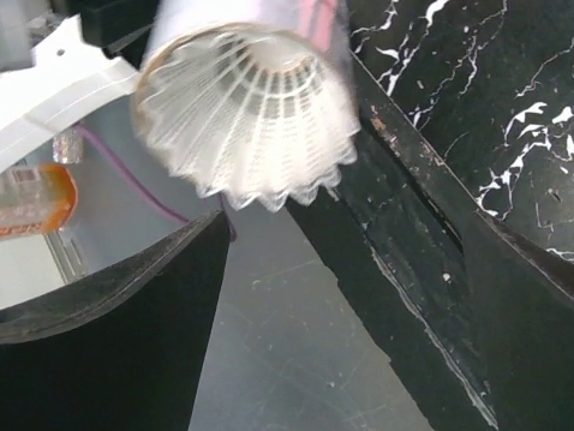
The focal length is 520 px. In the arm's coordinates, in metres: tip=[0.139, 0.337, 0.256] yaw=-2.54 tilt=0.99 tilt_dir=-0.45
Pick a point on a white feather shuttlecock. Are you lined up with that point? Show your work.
White feather shuttlecock: pixel (249, 118)
Where the gripper would land if lowered straight down: (571, 170)
Error right in the image ≈ -0.040 m
Error up in the image ≈ 0.031 m
Image right, in the arm's axes = (cos(yaw), sin(yaw)) = (cos(-2.54), sin(-2.54)) = (-0.824, -0.566)
Image up, in the arm's axes = (-sin(yaw), cos(yaw)) = (0.566, -0.824)
Move = error right × image right + error up × image up = -0.040 × (-0.824, -0.566) + 0.031 × (0.566, -0.824) = (0.051, -0.003) m
Target = tip + move = (0.139, 0.337) + (0.051, -0.003) = (0.190, 0.334) m
Distance to move = √(0.051² + (-0.003)²) = 0.051 m
Lined up (within 0.02 m)? 0.051 ≥ 0.02, so no
